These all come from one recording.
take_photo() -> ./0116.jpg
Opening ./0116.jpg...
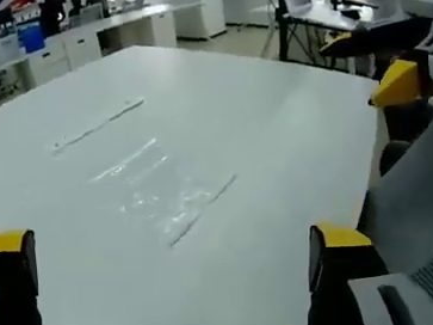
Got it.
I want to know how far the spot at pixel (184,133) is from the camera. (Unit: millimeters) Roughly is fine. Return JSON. {"value_mm": 529}
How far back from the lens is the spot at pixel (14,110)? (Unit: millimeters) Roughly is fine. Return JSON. {"value_mm": 705}
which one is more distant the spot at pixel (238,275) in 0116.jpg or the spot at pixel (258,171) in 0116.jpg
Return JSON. {"value": "spot at pixel (258,171) in 0116.jpg"}
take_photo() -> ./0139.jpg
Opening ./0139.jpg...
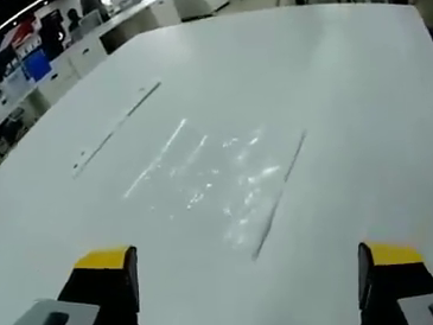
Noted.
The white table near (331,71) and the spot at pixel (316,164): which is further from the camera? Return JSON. {"value": "white table near (331,71)"}
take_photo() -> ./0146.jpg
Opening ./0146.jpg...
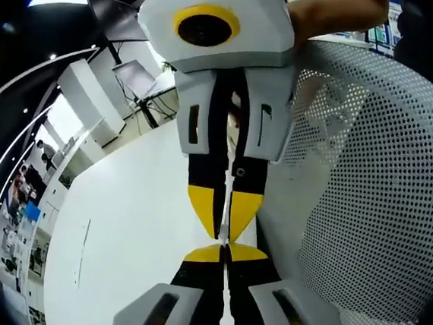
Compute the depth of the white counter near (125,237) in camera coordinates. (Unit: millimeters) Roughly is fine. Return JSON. {"value_mm": 344}
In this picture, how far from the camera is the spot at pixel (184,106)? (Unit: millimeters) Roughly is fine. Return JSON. {"value_mm": 101}
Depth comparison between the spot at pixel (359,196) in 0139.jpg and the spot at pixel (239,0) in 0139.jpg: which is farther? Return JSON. {"value": "spot at pixel (239,0) in 0139.jpg"}
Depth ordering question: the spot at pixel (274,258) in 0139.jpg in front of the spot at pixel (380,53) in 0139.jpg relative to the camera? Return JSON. {"value": true}
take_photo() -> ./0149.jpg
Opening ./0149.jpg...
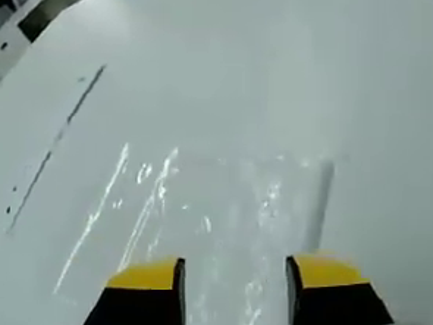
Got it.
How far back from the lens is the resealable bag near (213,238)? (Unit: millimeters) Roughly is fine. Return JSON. {"value_mm": 220}
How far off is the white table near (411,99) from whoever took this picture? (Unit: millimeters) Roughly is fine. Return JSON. {"value_mm": 204}
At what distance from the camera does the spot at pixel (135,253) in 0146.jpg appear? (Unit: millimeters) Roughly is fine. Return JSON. {"value_mm": 300}
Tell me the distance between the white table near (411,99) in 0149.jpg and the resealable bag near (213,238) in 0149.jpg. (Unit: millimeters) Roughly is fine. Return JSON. {"value_mm": 184}
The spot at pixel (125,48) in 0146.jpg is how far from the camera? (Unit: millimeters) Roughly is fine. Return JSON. {"value_mm": 3145}
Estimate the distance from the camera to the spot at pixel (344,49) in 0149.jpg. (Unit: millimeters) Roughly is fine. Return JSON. {"value_mm": 263}
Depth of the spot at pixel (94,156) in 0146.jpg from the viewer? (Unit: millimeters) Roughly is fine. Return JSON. {"value_mm": 2652}
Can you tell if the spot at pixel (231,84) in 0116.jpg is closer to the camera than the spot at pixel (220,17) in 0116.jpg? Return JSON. {"value": true}
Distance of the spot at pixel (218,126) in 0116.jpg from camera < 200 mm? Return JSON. {"value": false}
